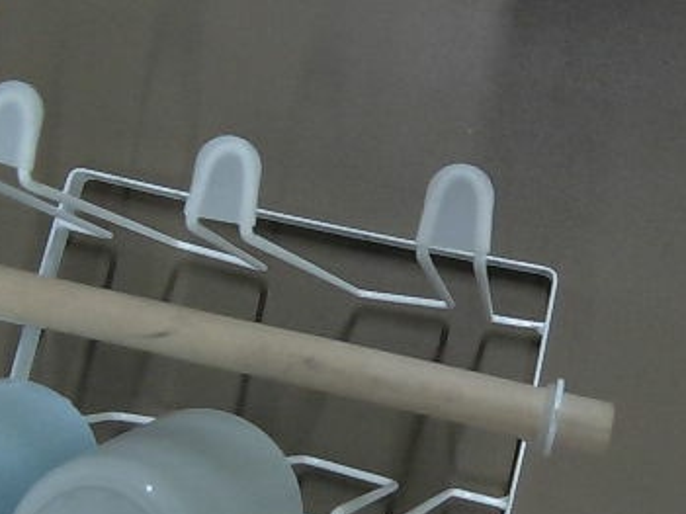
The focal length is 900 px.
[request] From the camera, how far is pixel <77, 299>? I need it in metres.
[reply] 0.248 metres
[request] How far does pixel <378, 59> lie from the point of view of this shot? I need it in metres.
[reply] 0.433 metres
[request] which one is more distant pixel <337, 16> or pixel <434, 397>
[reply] pixel <337, 16>
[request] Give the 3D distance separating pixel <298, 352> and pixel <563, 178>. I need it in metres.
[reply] 0.217 metres
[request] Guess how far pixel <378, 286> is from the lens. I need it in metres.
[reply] 0.412 metres
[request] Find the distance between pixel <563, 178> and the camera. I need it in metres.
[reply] 0.410 metres
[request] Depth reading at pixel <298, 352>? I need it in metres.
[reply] 0.235 metres
